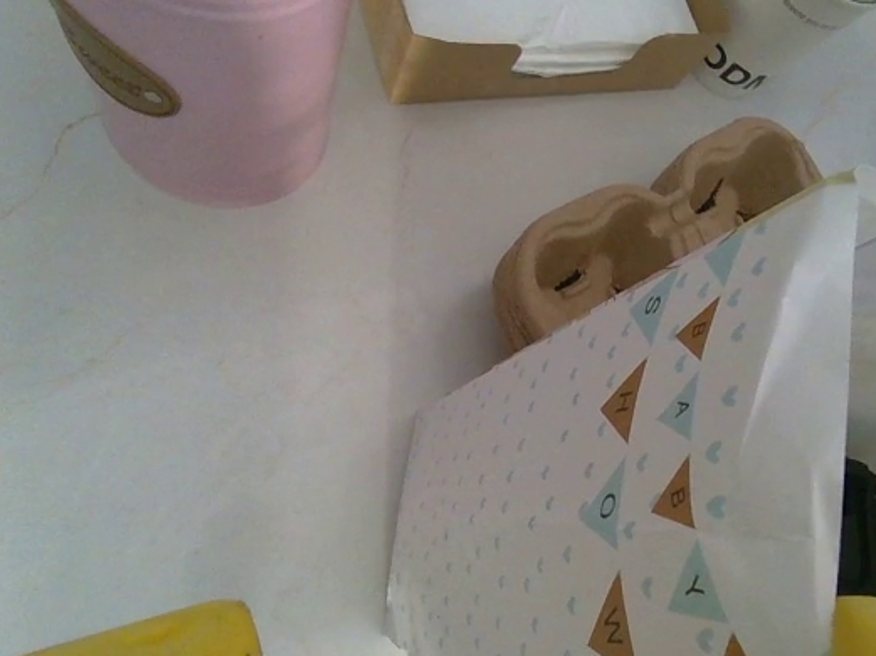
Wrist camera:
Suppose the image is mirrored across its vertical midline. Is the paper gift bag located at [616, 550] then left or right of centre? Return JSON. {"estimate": "left"}
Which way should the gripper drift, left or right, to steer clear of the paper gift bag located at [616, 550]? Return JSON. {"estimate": "left"}
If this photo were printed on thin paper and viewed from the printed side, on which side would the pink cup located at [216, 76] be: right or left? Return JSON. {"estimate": "left"}
